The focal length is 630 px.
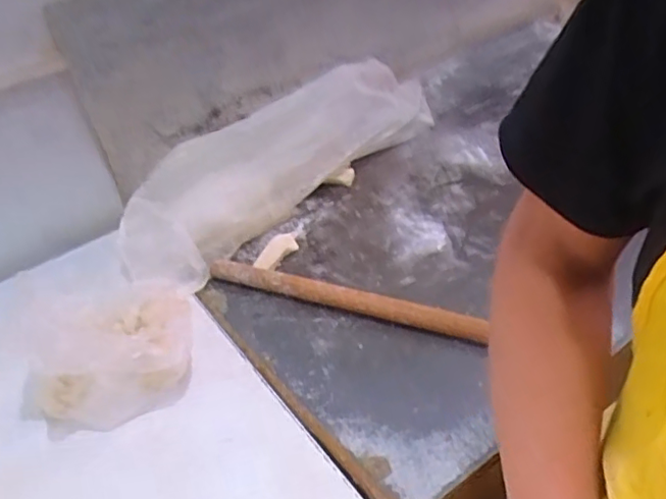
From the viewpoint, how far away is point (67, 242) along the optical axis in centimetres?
103.8

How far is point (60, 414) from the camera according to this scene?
692 mm

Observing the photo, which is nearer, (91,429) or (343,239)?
(91,429)

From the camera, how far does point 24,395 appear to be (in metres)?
0.709

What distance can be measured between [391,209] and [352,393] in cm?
38.6

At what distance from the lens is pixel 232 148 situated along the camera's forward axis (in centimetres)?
96.8

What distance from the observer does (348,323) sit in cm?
82.3

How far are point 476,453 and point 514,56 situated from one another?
44.59 inches

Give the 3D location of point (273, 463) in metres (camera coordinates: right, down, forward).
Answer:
(-0.061, 0.220, 0.642)

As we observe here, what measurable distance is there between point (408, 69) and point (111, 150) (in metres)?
0.687

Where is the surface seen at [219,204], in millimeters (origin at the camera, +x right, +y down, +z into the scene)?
(-170, -68, 935)

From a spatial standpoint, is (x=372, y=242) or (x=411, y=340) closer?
(x=411, y=340)

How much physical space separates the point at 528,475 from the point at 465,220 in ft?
1.993

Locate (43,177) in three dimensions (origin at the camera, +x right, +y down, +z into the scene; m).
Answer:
(-0.427, -0.106, 0.911)

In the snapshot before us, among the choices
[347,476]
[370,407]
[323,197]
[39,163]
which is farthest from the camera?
[323,197]

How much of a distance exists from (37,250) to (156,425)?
491 millimetres

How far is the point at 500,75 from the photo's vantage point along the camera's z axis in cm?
146.6

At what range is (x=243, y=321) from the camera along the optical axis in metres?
0.842

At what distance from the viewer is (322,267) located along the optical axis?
0.914 meters

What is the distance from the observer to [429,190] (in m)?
1.054

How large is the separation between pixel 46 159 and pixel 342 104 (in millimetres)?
477

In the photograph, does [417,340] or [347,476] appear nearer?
[347,476]

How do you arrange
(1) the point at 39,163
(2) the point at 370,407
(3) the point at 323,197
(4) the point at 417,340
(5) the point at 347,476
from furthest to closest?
1. (3) the point at 323,197
2. (1) the point at 39,163
3. (4) the point at 417,340
4. (2) the point at 370,407
5. (5) the point at 347,476
